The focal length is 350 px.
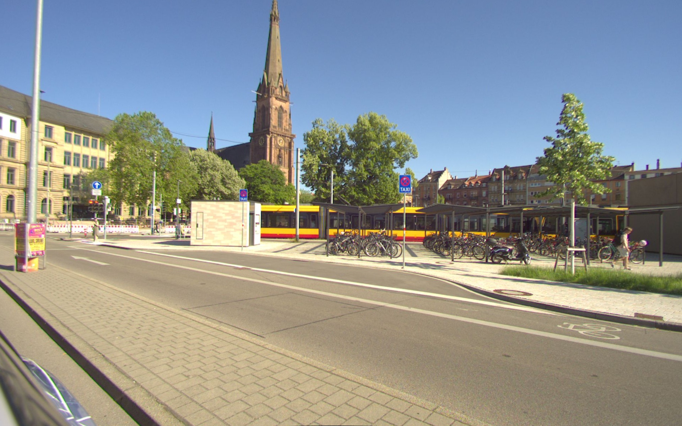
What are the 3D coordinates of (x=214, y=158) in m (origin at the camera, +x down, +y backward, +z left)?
(-10.70, -73.85, 25.37)

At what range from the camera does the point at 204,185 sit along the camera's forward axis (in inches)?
2711

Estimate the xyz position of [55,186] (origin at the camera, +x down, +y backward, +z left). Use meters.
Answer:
(-4.54, -66.32, 52.40)

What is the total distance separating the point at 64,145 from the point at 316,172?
5021 cm

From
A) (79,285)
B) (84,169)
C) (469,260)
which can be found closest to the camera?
(79,285)

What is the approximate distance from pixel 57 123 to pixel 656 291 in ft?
278

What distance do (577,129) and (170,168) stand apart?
63.8 m

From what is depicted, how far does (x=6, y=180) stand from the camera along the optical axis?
6015 cm

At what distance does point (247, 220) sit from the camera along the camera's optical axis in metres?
22.2

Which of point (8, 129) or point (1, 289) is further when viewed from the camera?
point (8, 129)

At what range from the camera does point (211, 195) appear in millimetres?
76029

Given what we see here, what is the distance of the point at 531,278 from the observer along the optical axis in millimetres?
11297

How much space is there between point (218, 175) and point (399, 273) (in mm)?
65160

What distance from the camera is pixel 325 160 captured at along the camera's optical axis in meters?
63.1

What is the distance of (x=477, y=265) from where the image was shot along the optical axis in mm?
15099

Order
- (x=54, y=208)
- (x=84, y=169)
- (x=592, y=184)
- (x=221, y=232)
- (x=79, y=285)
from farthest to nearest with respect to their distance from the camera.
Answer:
(x=84, y=169), (x=54, y=208), (x=221, y=232), (x=592, y=184), (x=79, y=285)

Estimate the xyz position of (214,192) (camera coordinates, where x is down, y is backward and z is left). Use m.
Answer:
(-3.77, -72.28, 24.79)

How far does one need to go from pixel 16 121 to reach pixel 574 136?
8183 cm

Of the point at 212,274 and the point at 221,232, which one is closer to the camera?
the point at 212,274

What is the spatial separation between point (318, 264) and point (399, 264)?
3.39 m

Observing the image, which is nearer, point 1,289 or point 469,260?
point 1,289

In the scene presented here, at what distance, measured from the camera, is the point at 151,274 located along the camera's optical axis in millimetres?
10327

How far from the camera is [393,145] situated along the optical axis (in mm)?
62717
